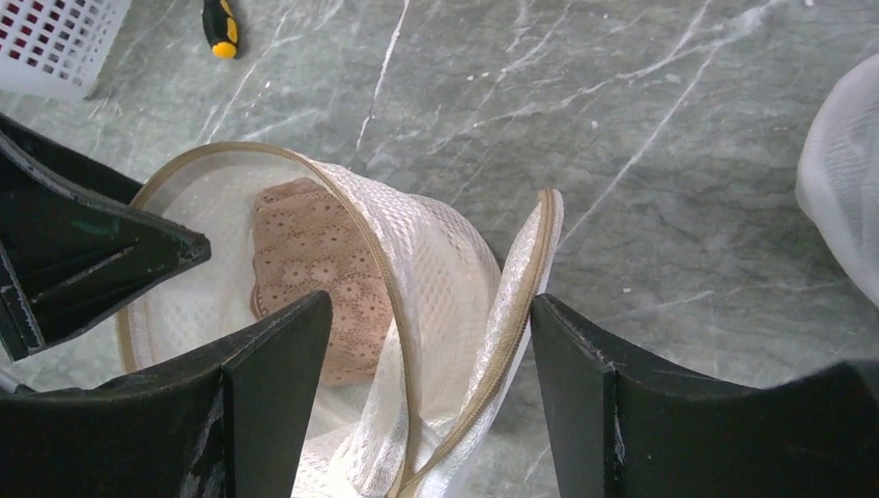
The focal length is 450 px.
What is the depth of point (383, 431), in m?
0.172
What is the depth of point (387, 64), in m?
0.341
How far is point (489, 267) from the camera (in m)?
0.257
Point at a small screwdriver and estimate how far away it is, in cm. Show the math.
Location: (218, 26)
Opposite edges: (203, 29), (238, 29)
Size in the image = 238 − 203 = 35 px
Real size ≈ 2.7 cm
Depth = focal length × real size ÷ size in the image = 450 × 2.7 ÷ 35 = 34.7 cm
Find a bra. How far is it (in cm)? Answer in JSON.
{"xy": [311, 259], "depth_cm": 26.9}
